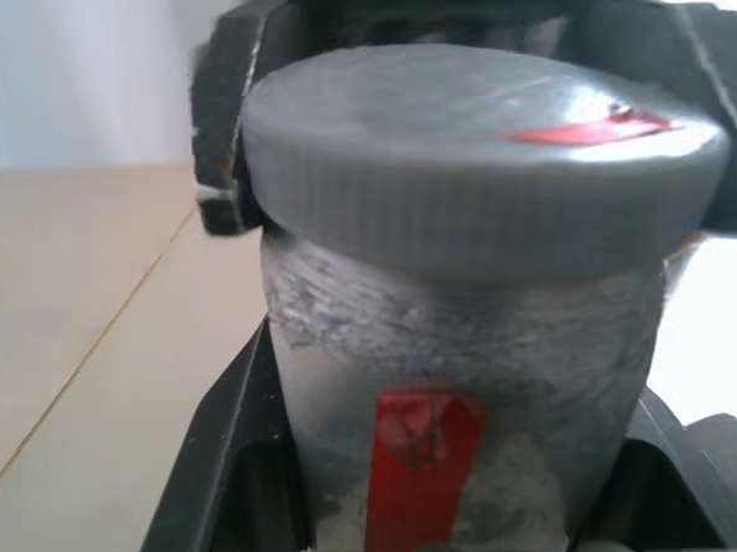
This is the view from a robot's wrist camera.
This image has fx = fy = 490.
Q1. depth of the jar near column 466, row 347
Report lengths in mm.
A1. around 59 millimetres

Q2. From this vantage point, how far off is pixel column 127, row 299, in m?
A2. around 0.414 metres

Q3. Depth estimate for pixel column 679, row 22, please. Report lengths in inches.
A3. around 2.5 inches

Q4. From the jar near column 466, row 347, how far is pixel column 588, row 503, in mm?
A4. around 28 millimetres

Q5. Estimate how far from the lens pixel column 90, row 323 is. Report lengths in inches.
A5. around 15.2 inches

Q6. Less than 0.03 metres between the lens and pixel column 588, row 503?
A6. nope

